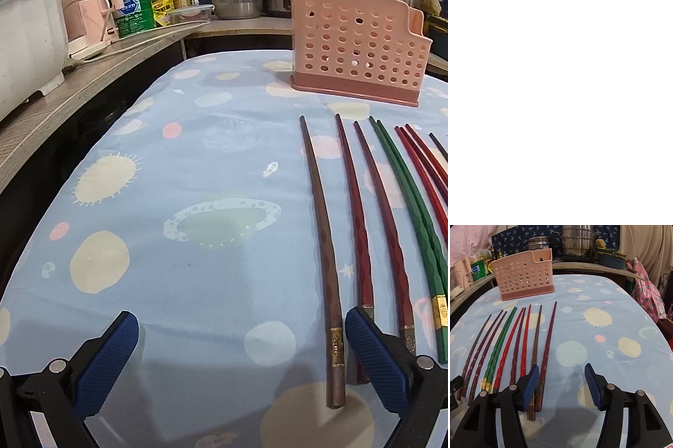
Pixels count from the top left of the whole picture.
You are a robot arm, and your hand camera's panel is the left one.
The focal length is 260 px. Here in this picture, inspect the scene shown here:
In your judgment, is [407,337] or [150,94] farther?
[150,94]

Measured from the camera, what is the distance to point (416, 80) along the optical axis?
0.23m

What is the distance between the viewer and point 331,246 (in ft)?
0.46

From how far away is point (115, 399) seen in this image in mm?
100

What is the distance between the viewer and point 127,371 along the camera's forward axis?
4.33 inches

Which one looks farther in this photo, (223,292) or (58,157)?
(58,157)

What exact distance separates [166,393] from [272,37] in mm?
705

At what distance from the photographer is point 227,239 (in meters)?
0.15

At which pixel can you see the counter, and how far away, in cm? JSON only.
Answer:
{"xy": [108, 63], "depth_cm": 29.5}

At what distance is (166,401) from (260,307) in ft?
0.23

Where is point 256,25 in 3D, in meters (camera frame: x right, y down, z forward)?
(0.077, -0.544, 0.536)

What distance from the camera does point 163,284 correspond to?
14.1 cm

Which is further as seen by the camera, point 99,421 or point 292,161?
point 292,161

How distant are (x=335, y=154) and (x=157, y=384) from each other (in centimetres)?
20.6

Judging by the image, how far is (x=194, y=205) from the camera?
6.90 inches

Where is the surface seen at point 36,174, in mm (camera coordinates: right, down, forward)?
(-455, -123, 485)

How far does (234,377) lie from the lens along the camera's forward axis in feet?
0.34

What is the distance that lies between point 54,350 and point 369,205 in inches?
9.04
